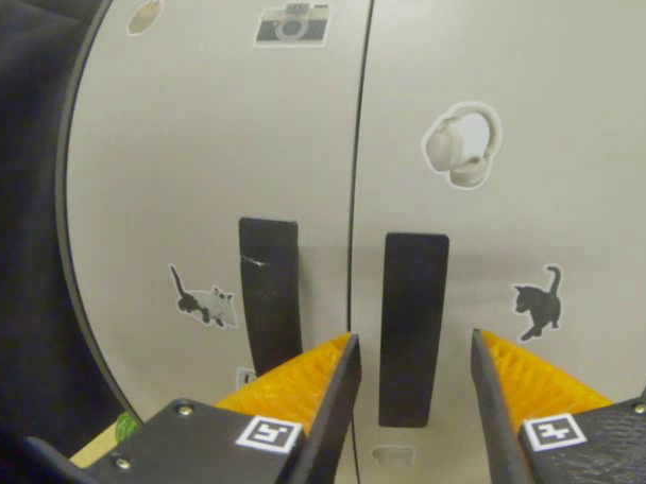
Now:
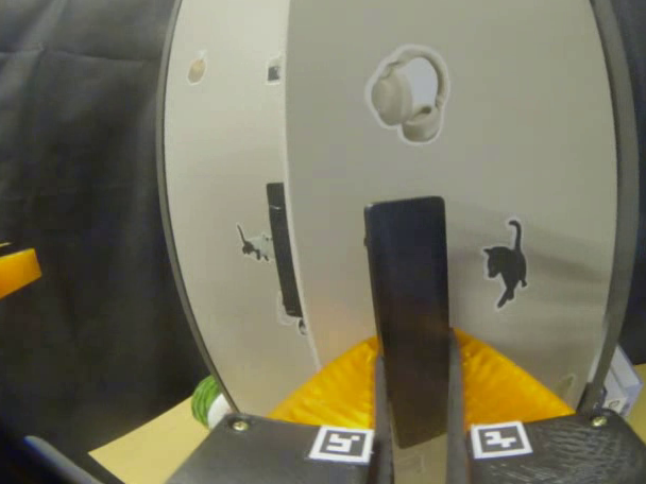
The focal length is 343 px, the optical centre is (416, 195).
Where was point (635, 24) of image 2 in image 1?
hidden
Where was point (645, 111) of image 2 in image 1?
hidden
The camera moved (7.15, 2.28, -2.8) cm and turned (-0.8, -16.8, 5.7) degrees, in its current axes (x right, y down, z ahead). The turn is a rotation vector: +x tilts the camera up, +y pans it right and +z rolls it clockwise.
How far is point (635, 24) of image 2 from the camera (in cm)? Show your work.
In image 1: hidden, so can't triangulate
Depth by eye ≈ 61.8 cm
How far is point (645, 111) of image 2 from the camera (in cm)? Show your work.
In image 1: hidden, so can't triangulate
Depth by eye ≈ 63.5 cm
